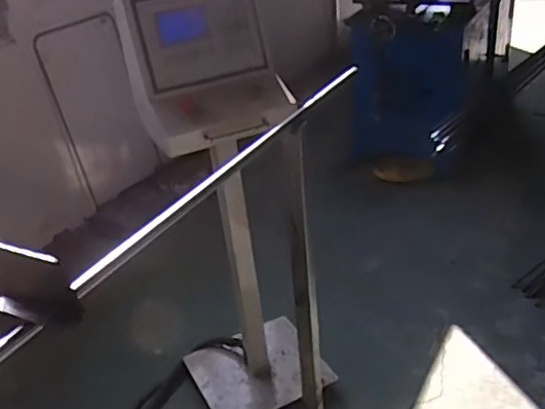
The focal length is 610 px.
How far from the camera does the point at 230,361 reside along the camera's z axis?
79.85 inches

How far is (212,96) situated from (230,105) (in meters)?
0.049

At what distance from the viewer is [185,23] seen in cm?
147.5

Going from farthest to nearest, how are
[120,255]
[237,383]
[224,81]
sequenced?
[237,383] → [224,81] → [120,255]

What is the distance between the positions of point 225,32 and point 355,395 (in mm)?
1167

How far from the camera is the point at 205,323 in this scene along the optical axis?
210.5cm

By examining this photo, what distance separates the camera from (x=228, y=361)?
2.034 meters

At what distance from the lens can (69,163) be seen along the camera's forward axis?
2704 millimetres

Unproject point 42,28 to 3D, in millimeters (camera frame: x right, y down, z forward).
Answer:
(-942, -721, 2499)

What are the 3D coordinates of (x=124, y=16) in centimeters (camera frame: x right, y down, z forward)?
(-35.0, -44.3, 144.1)

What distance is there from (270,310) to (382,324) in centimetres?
41.7

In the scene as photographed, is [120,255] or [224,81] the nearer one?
[120,255]

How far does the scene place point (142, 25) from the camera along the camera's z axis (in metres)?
1.438

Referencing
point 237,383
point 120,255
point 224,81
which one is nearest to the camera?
point 120,255

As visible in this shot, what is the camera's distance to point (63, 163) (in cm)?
270.1

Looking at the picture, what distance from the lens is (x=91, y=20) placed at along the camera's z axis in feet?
8.921

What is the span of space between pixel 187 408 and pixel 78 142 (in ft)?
4.667

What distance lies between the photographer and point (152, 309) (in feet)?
6.725

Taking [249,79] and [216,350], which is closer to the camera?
[249,79]

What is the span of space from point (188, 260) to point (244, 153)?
1.032 meters

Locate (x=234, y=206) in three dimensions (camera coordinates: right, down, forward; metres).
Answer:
(-0.105, 0.004, 1.683)

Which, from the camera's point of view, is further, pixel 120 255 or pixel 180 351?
pixel 180 351

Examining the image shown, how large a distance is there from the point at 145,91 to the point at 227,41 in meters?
0.240
